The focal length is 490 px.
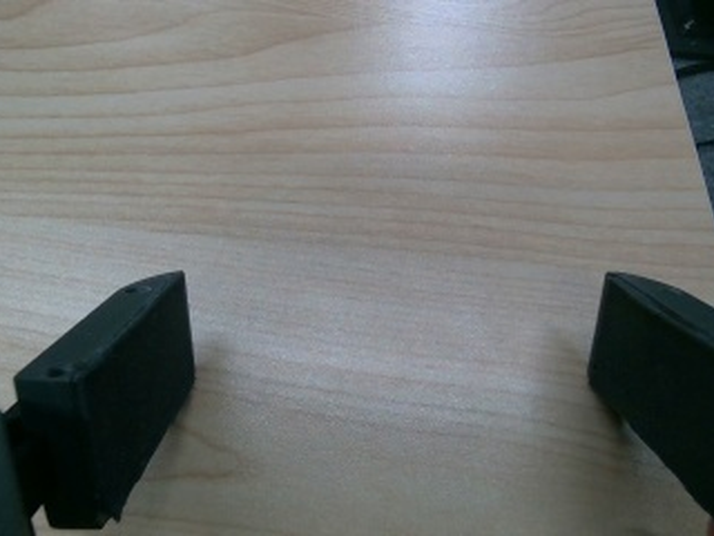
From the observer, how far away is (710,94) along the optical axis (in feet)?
3.784

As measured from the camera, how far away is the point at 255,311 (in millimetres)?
109

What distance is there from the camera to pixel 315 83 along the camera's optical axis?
14.3 cm

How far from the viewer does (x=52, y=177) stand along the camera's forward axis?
0.411ft

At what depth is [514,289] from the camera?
11.2 cm

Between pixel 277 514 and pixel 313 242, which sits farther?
pixel 313 242

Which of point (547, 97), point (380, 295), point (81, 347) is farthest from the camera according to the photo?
point (547, 97)

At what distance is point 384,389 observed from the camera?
101 mm

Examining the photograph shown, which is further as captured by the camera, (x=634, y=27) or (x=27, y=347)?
(x=634, y=27)

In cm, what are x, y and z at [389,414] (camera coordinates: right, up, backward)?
(0.7, -3.0, -9.8)

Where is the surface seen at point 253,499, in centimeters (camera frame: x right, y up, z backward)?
(-2.0, -4.3, -9.1)

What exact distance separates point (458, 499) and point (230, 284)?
6.6 centimetres

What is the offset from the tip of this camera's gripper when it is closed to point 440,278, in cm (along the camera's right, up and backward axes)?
(1.2, 0.4, -0.1)

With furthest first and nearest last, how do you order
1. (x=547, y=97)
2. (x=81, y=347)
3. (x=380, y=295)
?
(x=547, y=97), (x=380, y=295), (x=81, y=347)

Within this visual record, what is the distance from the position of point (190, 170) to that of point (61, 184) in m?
0.033

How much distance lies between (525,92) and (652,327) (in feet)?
0.298

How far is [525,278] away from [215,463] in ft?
0.256

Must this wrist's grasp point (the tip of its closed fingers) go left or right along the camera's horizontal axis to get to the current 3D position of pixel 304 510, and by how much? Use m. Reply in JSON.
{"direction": "left", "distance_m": 0.017}

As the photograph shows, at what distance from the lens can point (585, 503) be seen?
91 mm

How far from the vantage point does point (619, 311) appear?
3.19 inches

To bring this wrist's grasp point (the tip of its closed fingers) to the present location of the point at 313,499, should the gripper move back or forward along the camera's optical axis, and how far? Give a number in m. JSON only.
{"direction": "back", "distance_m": 0.022}

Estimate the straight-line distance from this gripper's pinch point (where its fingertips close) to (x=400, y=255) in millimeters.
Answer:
10

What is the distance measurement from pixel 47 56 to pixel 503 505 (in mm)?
173

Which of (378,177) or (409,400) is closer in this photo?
(409,400)

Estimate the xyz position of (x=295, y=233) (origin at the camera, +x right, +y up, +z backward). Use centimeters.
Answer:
(-1.5, 0.8, -11.8)

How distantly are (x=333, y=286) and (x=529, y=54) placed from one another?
9.9cm

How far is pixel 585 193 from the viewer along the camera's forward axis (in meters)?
0.125
